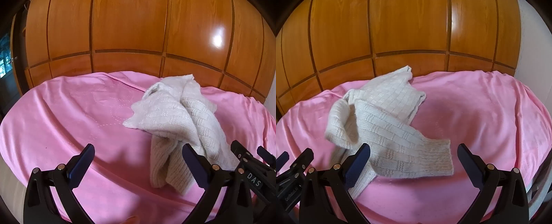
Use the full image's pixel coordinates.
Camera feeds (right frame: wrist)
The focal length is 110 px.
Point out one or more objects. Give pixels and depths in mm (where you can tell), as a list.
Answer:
- white wall (531, 43)
- pink blanket (474, 120): 235 mm

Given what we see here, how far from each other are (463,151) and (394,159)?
95 mm

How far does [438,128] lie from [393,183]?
14.7cm

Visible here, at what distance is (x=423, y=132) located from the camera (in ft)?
0.72

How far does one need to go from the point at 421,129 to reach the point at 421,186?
0.392 ft

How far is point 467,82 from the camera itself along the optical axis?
1.266ft

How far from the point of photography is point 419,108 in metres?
0.27

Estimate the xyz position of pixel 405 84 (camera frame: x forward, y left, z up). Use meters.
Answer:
(0.315, 0.022, 0.094)

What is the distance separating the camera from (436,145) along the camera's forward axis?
180 millimetres

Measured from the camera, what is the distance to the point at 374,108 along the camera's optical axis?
16.3 centimetres

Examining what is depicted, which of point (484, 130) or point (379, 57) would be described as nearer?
point (484, 130)

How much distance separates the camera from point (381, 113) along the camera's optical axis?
163mm

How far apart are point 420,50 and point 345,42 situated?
0.35 m

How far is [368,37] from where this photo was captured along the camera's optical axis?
332 millimetres

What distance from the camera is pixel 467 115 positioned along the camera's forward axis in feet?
0.81

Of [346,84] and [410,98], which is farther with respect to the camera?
[346,84]

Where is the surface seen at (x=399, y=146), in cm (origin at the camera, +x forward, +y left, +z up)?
(15.4, 2.0, -4.8)

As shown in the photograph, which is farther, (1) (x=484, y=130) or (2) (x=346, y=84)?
(2) (x=346, y=84)
